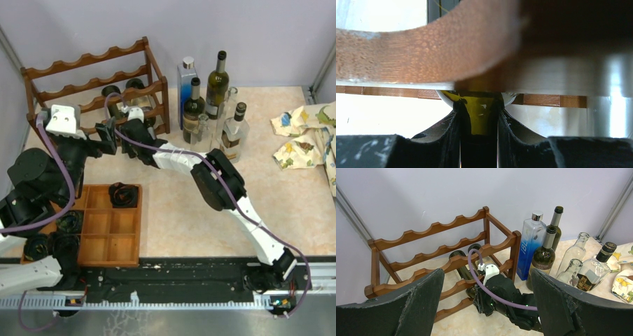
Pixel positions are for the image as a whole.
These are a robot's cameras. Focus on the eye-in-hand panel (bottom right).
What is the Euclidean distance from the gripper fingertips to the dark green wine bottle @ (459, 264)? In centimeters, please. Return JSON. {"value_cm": 28.0}
